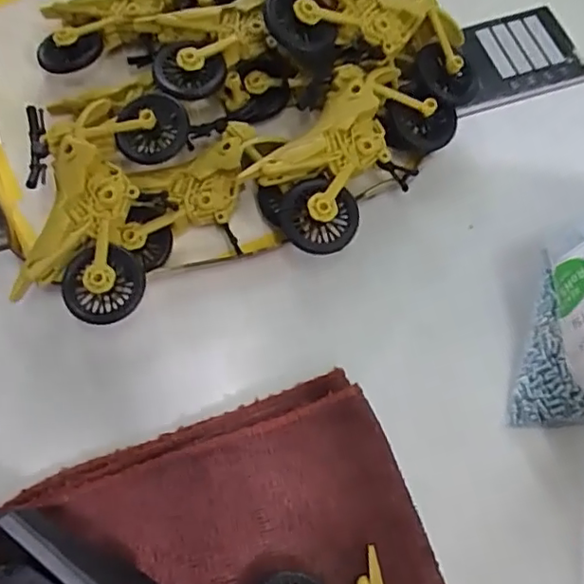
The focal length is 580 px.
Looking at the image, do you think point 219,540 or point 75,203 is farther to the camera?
point 75,203

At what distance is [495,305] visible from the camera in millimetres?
297

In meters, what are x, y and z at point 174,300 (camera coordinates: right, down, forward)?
(-0.060, 0.004, 0.297)

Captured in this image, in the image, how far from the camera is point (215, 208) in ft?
0.964

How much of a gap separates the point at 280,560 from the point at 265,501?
2.5 cm

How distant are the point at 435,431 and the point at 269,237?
0.127 m

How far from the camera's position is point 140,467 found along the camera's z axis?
0.260 m

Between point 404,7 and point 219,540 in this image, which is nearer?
point 219,540

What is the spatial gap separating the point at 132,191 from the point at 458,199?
0.171 meters

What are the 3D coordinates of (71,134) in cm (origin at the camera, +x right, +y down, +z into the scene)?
(-10.6, -7.6, 28.1)

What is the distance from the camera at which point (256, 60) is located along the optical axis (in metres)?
0.319

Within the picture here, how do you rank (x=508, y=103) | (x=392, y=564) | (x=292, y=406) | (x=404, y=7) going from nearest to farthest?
(x=392, y=564), (x=292, y=406), (x=404, y=7), (x=508, y=103)

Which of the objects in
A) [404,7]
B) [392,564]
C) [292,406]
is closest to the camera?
[392,564]

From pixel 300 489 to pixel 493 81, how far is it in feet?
0.848

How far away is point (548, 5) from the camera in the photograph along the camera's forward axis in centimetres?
37.1

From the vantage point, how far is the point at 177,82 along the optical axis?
30.0 cm

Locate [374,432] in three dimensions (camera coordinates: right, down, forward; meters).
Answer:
(0.037, 0.064, 0.262)

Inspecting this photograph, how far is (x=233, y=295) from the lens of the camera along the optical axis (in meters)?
0.296

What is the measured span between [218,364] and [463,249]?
0.141 meters

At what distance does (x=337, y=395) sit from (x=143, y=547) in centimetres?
10.7

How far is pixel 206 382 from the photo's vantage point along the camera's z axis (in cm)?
28.1

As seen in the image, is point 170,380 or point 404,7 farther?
point 404,7

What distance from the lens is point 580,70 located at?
35.2 centimetres
